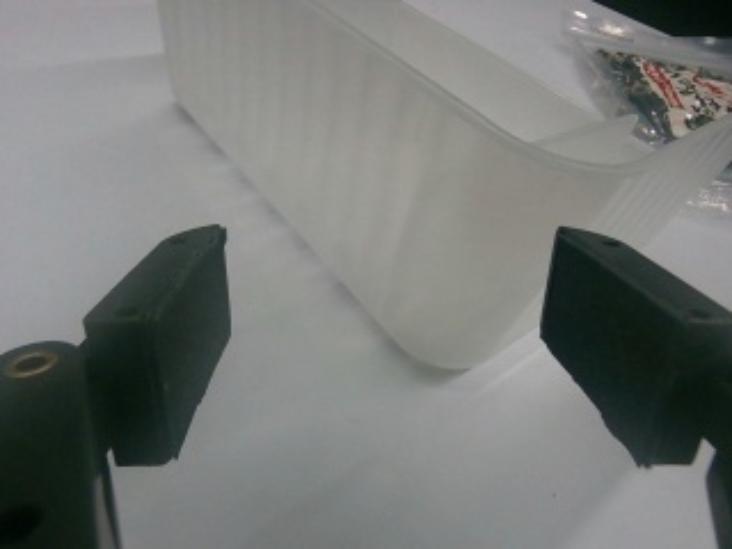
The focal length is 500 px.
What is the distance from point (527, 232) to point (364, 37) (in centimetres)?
6.5

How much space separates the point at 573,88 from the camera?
0.39 meters

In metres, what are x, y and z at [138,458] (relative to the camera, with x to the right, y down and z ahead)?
(-0.036, 0.029, 0.078)

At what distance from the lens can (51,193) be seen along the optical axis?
19.9cm

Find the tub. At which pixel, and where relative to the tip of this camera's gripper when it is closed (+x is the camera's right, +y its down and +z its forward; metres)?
(422, 195), offset (0.012, -0.017, 0.025)

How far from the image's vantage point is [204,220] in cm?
20.5

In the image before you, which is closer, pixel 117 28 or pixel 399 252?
pixel 399 252

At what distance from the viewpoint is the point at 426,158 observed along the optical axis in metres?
0.13

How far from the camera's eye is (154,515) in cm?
12.4

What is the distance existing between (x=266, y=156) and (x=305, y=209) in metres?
0.03

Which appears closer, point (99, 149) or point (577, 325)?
point (577, 325)

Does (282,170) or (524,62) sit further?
(524,62)

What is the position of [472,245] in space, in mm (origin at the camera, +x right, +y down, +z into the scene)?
(27, -7, 129)

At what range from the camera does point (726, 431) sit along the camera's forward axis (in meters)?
0.07

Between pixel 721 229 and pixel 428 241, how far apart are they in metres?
0.23

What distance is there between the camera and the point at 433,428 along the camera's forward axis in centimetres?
15.6

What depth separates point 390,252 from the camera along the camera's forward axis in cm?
15.6

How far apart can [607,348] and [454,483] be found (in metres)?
0.07
